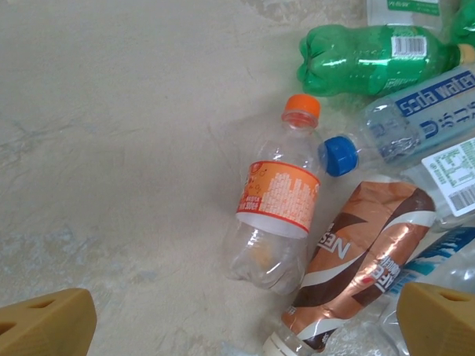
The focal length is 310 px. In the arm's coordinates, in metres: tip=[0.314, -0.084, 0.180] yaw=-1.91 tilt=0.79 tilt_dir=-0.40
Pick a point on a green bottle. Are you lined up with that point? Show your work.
Green bottle: at (370, 60)
Spot straight below the gripper: (230, 293)
Error right in the image ≈ 0.117 m
Error up in the image ≈ 0.191 m
Image right, in the arm's axes = (cos(yaw), sin(yaw)) = (cos(-1.91), sin(-1.91)) = (-0.333, -0.943)
Image up, in the arm's axes = (-sin(yaw), cos(yaw)) = (0.943, -0.333)
Move = error right × image right + error up × image up = 0.117 × (-0.333, -0.943) + 0.191 × (0.943, -0.333) = (0.141, -0.174) m
New position = tip + move = (0.314, -0.084) + (0.141, -0.174) = (0.455, -0.258) m
Length of the move = √(0.141² + (-0.174)²) = 0.224 m
Lined up (within 0.02 m)? 0.224 ≥ 0.02, so no
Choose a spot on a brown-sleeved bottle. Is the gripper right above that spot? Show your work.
Brown-sleeved bottle: at (361, 263)
Spot straight below the gripper: (230, 293)
Error right in the image ≈ 0.088 m
Error up in the image ≈ 0.021 m
Image right, in the arm's axes = (cos(yaw), sin(yaw)) = (cos(-1.91), sin(-1.91)) = (-0.333, -0.943)
Image up, in the arm's axes = (-sin(yaw), cos(yaw)) = (0.943, -0.333)
Move = error right × image right + error up × image up = 0.088 × (-0.333, -0.943) + 0.021 × (0.943, -0.333) = (-0.010, -0.090) m
New position = tip + move = (0.314, -0.084) + (-0.010, -0.090) = (0.304, -0.174) m
Length of the move = √((-0.010)² + (-0.090)²) = 0.091 m
Lined up (within 0.02 m)? 0.091 ≥ 0.02, so no
